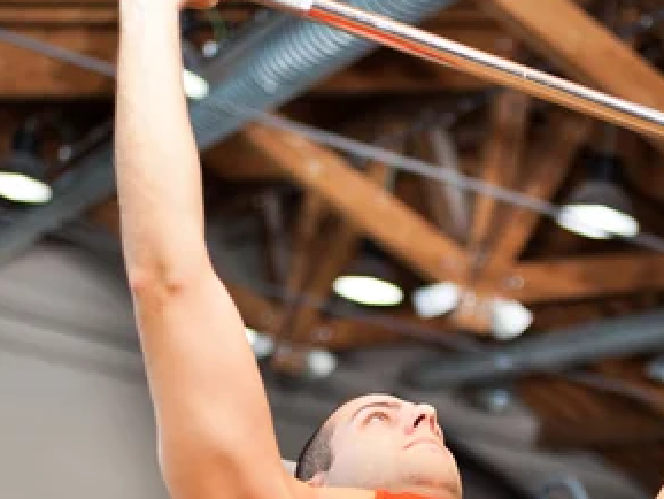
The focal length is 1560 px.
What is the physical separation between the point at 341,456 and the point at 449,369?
10.6 m

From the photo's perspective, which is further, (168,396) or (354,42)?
(354,42)

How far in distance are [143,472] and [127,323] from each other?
1199 millimetres

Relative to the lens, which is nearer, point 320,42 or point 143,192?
point 143,192

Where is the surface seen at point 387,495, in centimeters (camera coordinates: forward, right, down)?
(159, 6, 25)

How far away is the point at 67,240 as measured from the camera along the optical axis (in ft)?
40.5

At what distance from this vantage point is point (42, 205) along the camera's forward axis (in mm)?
9864

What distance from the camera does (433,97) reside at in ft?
28.4

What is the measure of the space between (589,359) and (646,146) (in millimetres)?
1607

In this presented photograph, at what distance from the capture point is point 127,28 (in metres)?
1.63

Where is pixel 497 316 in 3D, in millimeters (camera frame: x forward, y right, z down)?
(8681, 926, 373)

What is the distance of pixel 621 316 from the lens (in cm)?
1077

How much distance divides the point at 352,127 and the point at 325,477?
24.8 feet

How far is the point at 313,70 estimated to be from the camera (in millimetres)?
6297

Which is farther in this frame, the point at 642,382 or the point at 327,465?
the point at 642,382

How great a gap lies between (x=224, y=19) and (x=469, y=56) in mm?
5616

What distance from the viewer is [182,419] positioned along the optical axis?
4.81ft

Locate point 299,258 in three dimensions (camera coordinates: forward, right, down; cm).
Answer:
(1064, -22, 6)

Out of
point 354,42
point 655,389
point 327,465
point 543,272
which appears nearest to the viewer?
point 327,465

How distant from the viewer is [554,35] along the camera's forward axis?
5.97 meters

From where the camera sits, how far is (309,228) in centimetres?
1054

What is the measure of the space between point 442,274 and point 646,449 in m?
5.60

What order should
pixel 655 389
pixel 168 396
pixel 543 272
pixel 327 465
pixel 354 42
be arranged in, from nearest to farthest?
pixel 168 396 → pixel 327 465 → pixel 354 42 → pixel 543 272 → pixel 655 389
